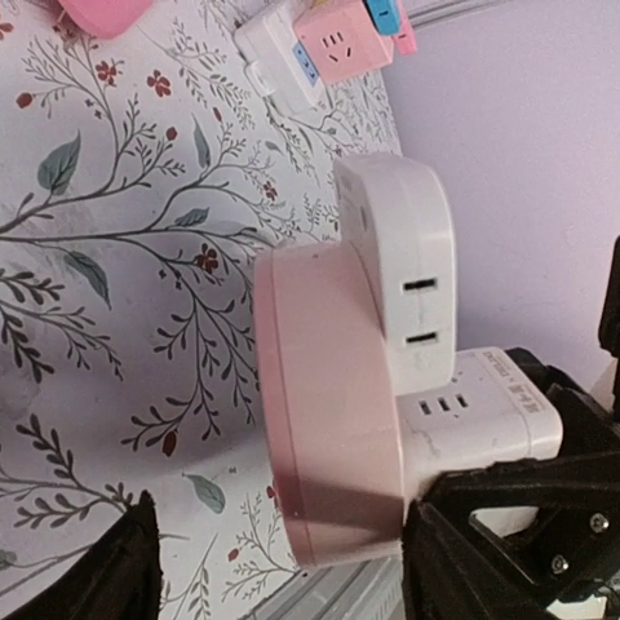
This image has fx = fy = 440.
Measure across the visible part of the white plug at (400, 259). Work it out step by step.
Actual size ≈ 5.8 cm
Opposite edges: (385, 154), (419, 390)
Apparent size = √((419 − 385)² + (390 − 154)²) = 238 px
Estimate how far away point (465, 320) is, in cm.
67.4
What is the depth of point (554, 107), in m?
0.594
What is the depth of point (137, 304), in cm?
17.2
